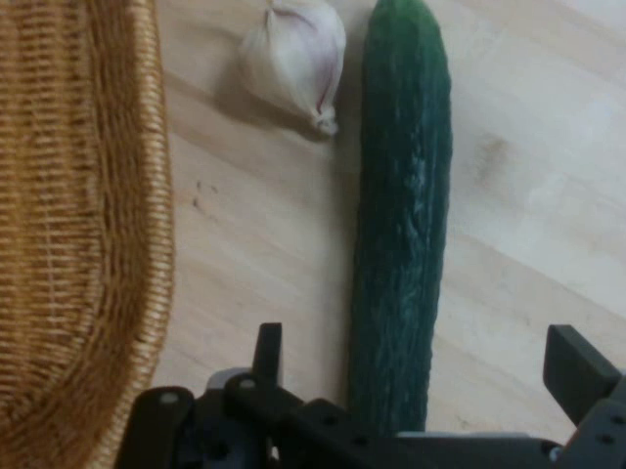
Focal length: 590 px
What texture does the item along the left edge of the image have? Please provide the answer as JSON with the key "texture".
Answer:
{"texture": "woven"}
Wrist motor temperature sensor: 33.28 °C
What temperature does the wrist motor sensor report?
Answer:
The wrist motor sensor reports a temperature of 33.28 °C.
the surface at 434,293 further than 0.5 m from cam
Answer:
No
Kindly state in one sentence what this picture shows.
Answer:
The picture shows a cucumber and a garlic bulb on a light wooden surface beside a wicker basket, with a black gripper in the foreground.
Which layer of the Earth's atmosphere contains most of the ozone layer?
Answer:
The stratosphere
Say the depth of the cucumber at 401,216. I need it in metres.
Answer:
Around 0.240 m
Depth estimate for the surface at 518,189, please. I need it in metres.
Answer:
Around 0.274 m
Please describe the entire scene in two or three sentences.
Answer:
A long, dark green cucumber and a bulb of garlic rest on a pale wooden surface. A brown wicker basket is partly visible on the left. The black parts of a gripper extend into view along the bottom edge.
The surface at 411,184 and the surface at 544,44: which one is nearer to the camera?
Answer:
The surface at 411,184
